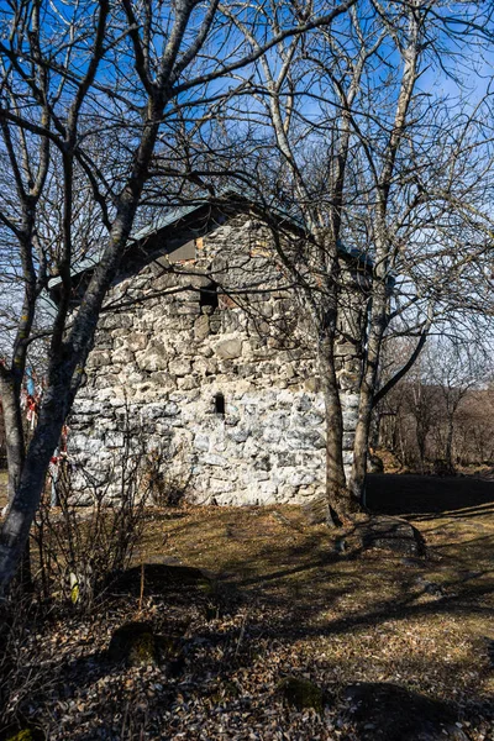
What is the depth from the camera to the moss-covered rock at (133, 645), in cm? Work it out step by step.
Edge pixels: (109, 643), (157, 643)
Physical span across the view ≈ 25.8 cm
Span in pixels = 157 - 109 = 48 px
Focal length ≈ 560 px
Distance = focal length × physical span / span in pixels = 560 × 25.8 / 48 = 301.0 cm
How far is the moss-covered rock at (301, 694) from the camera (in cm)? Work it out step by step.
Edge pixels: (279, 692), (324, 696)
Physical span across the view ≈ 22.2 cm
Span in pixels = √((324 - 279)² + (696 - 692)²) = 45 px
Distance = focal length × physical span / span in pixels = 560 × 22.2 / 45 = 276.3 cm
